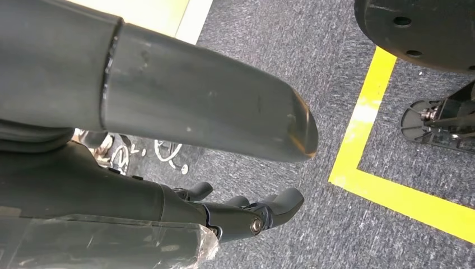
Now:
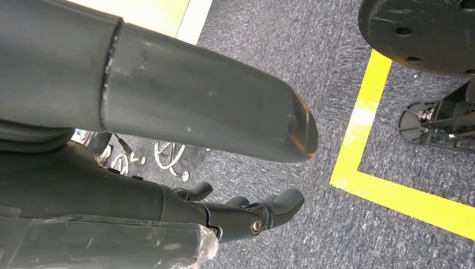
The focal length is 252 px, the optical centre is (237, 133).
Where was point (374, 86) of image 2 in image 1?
[377, 82]
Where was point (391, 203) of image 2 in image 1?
[390, 202]
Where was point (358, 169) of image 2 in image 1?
[358, 167]
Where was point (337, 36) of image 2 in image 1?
[341, 30]
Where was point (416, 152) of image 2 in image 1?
[418, 152]
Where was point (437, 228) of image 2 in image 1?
[436, 230]
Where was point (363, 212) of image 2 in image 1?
[361, 210]
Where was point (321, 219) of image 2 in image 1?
[319, 217]
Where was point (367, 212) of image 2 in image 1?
[365, 211]
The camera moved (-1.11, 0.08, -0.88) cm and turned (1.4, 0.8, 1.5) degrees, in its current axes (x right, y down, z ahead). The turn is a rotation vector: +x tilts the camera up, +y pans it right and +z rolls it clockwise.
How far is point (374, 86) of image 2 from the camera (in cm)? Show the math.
Same point in image 1: (377, 82)
Lens distortion: small
Without the rotation = (377, 82) rotated by (-1.4, -0.8, -1.5) degrees = (370, 85)
Shift in x = 370 - 374 = -4 px, too small to triangulate
Estimated depth ~ 56.2 cm
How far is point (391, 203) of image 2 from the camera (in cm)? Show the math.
Same point in image 1: (390, 202)
Lens distortion: small
Without the rotation = (390, 202) rotated by (-1.4, -0.8, -1.5) degrees = (388, 204)
Shift in x = 388 - 391 = -3 px, too small to triangulate
Estimated depth ~ 49.7 cm
